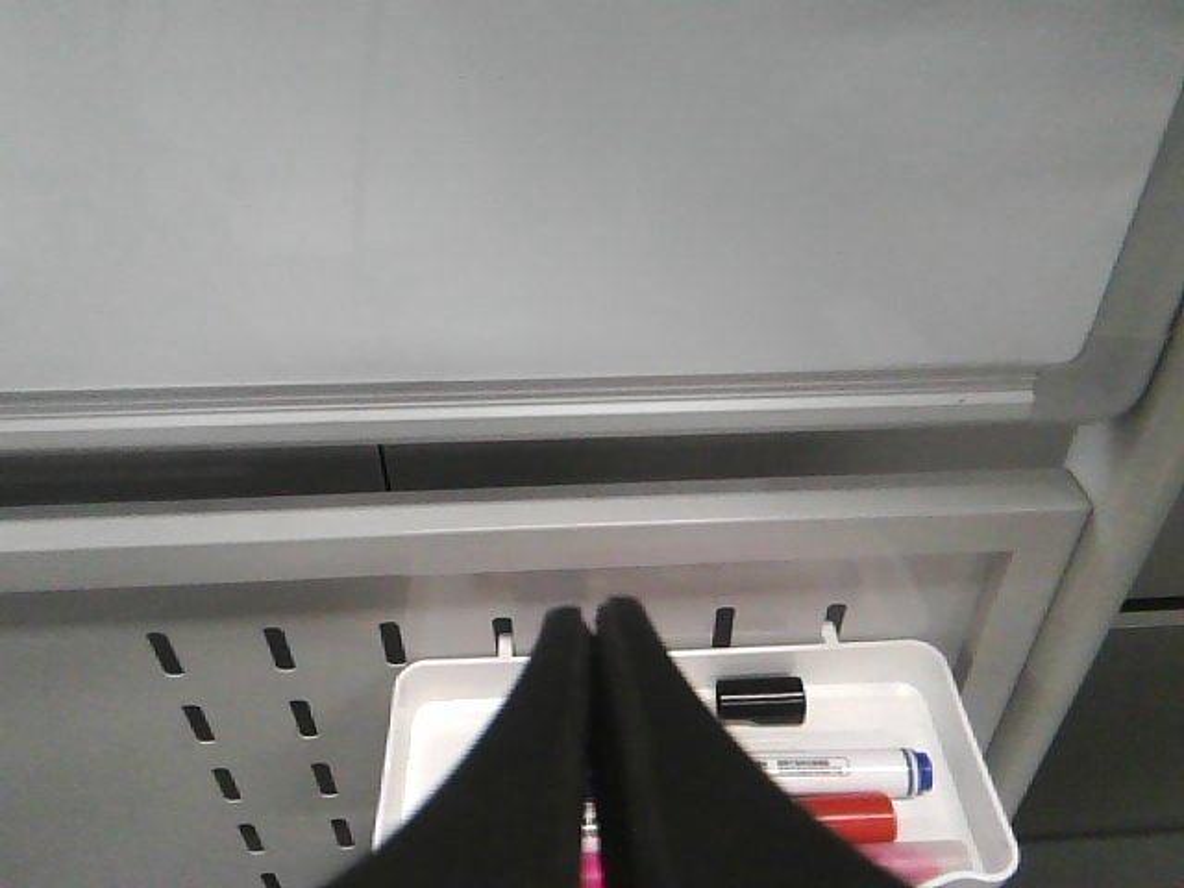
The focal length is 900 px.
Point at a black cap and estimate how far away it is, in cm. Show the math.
Pixel: (759, 700)
Opposite edges: (715, 700), (805, 700)
Apparent size = 805 - 715 = 90 px
Actual size ≈ 3.3 cm
Depth = focal length × actual size / apparent size = 900 × 3.3 / 90 = 33.0 cm
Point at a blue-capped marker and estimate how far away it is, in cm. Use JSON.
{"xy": [850, 763], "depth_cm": 31.3}
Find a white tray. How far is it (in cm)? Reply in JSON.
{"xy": [430, 731], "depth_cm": 32.4}
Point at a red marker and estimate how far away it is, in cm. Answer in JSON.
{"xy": [855, 814], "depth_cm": 29.8}
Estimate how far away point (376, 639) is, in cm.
32.5
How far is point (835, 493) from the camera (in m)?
0.29
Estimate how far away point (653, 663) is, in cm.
9.5
